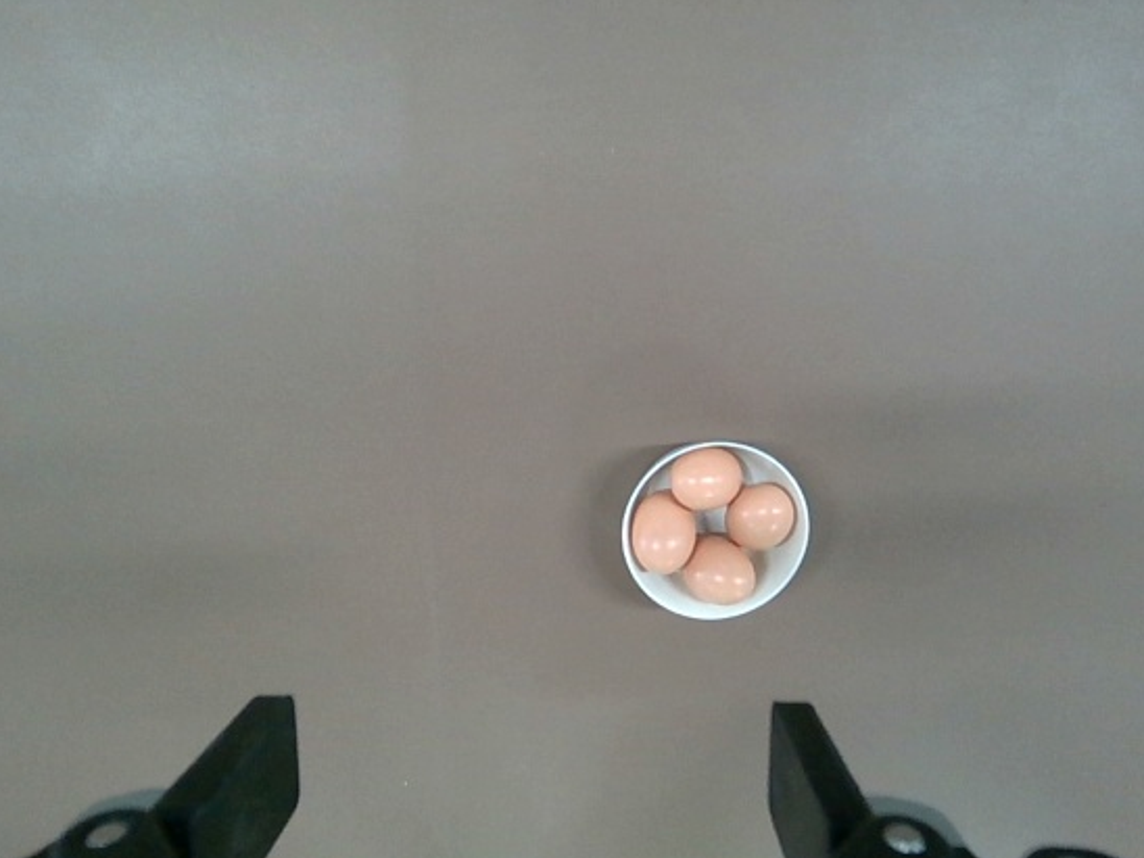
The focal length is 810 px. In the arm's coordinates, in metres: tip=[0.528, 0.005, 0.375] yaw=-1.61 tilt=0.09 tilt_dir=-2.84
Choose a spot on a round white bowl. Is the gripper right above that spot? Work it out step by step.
Round white bowl: at (719, 610)
Spot straight below the gripper: (553, 400)
Error right in the image ≈ 0.104 m
Error up in the image ≈ -0.133 m
Image right, in the arm's axes = (cos(yaw), sin(yaw)) = (cos(-1.61), sin(-1.61)) = (-0.039, -0.999)
Image up, in the arm's axes = (-sin(yaw), cos(yaw)) = (0.999, -0.039)
Move = error right · image right + error up · image up = 0.104 · (-0.039, -0.999) + (-0.133) · (0.999, -0.039) = (-0.137, -0.099) m
Goal = tip + move = (0.528, 0.005) + (-0.137, -0.099) = (0.391, -0.094) m
Distance to move = √((-0.137)² + (-0.099)²) = 0.169 m
Lined up (within 0.02 m)? 0.169 ≥ 0.02, so no
